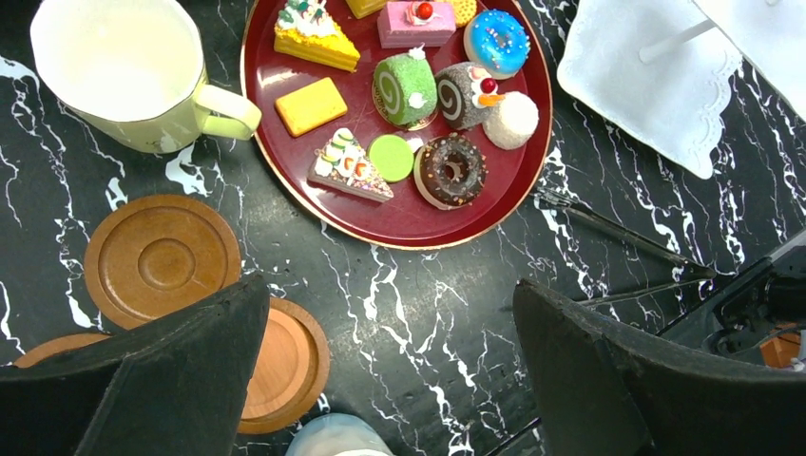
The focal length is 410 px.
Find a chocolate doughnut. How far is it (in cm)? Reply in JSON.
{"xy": [449, 163], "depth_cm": 39.5}
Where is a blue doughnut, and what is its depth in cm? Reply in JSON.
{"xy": [496, 38], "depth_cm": 40.4}
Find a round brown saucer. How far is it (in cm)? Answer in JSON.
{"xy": [163, 254], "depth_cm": 32.0}
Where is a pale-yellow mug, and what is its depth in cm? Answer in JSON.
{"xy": [119, 57], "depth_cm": 22.8}
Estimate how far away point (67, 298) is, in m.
0.303
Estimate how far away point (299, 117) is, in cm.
35.3
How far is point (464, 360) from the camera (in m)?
0.402
